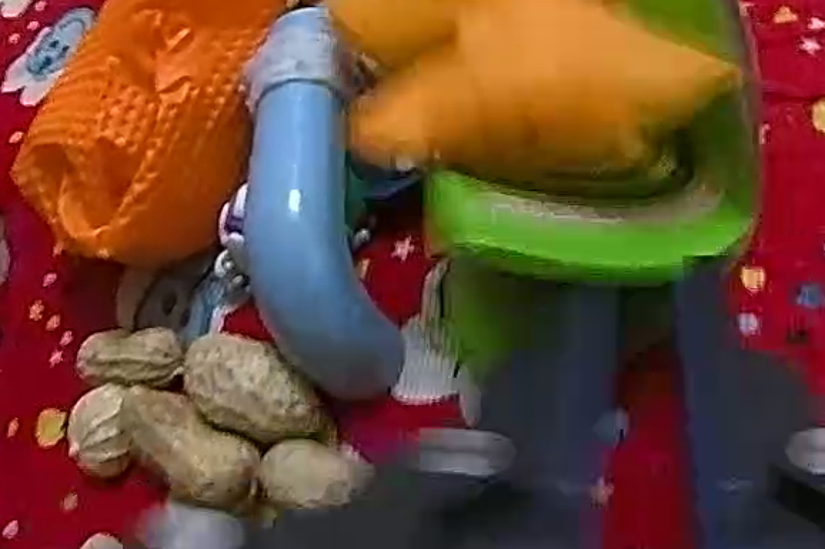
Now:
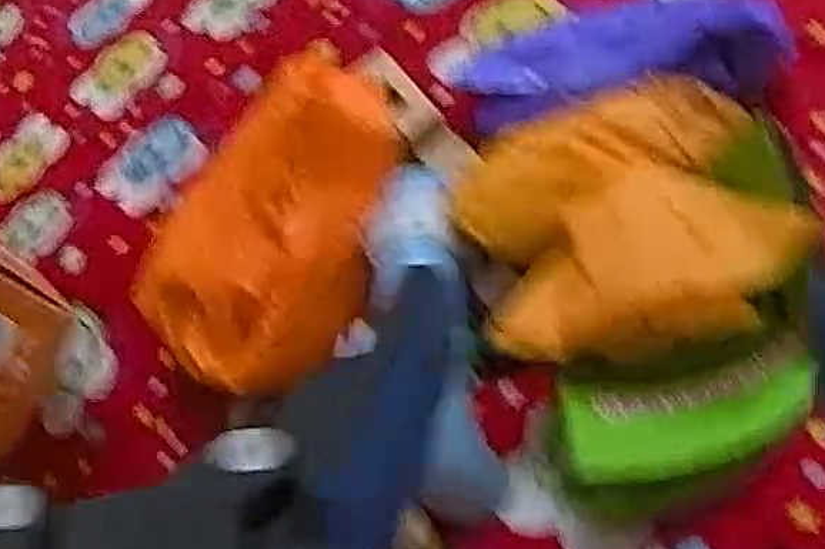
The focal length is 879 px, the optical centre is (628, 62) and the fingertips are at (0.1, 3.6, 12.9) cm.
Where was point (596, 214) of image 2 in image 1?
[485, 25]
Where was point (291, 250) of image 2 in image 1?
[167, 99]
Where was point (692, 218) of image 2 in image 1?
[590, 21]
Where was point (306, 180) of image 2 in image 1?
[183, 24]
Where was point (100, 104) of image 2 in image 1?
[9, 6]
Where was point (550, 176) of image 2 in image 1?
out of view
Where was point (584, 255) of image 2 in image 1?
[467, 60]
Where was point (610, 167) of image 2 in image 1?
out of view
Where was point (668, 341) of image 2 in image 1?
[566, 161]
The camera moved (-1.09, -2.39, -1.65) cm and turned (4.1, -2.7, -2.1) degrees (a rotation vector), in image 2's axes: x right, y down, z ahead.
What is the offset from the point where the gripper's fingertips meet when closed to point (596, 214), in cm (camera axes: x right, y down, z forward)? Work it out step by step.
Same point in image 1: (485, 25)
Lens distortion: small
Corrected for the turn = (485, 25) rotated by (-4.1, 2.7, 2.1) degrees = (528, 84)
Disparity in y = 84 − 214 = -130 px
Pixels from centre = 84 − 62 = 22 px
Depth = (focal length × move down − pixels from centre × move ahead) ÷ disparity = (879 × (-2.39) − 22 × (-1.65)) ÷ (-130) = (-2100.81 − (-36.3)) ÷ (-130) = -2064.51 ÷ (-130) = 15.9 cm
Right of the camera = (x − centre x) × depth ÷ focal length = (596 − 628) × 15.9 ÷ 879 = -0.6 cm
Down from the camera = (y − centre y) × depth ÷ focal length = (214 − 62) × 15.9 ÷ 879 = 2.7 cm
From the fingertips = (right, down, depth) − fingertips = (-0.6, 2.7, 15.9) − (0.1, 3.6, 12.9) = (-0.7, -0.9, 3.0) cm
Would closing now pinch that exact spot? no
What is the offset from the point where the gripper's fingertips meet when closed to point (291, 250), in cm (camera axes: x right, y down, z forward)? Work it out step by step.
Same point in image 1: (167, 99)
Lens distortion: too large to triangulate
Estimated depth ≈ 16.6 cm
Right of the camera ≈ -6.8 cm
Down from the camera ≈ 3.8 cm
From the fingertips = (right, down, depth) − fingertips = (-6.8, 3.8, 16.6) − (0.1, 3.6, 12.9) = (-6.9, 0.2, 3.7) cm
Would closing now pinch that exact spot? no
